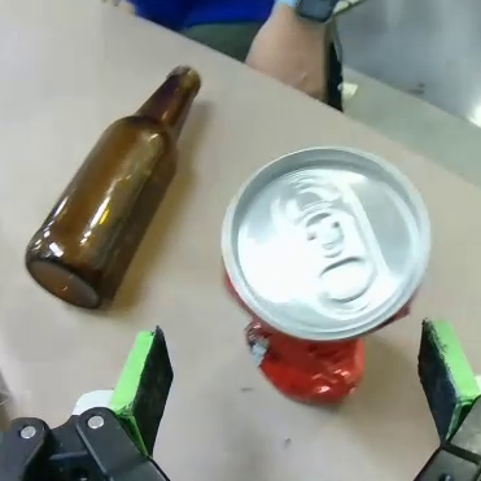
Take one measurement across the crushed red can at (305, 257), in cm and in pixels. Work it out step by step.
Physical size ≈ 5.0 cm
Opposite edges: (230, 205), (394, 319)
Size in the image = sqrt((394 - 230)^2 + (319 - 205)^2) = 200 px
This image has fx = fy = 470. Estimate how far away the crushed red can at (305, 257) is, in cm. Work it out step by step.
Distance = focal length * physical size / size in the image = 470 * 5.0 / 200 = 11.8 cm
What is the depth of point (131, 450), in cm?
8.1
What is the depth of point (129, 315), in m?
0.249
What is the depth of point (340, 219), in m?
0.119
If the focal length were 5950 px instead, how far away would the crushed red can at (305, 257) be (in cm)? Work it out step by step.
Distance = focal length * physical size / size in the image = 5950 * 5.0 / 200 = 148.8 cm
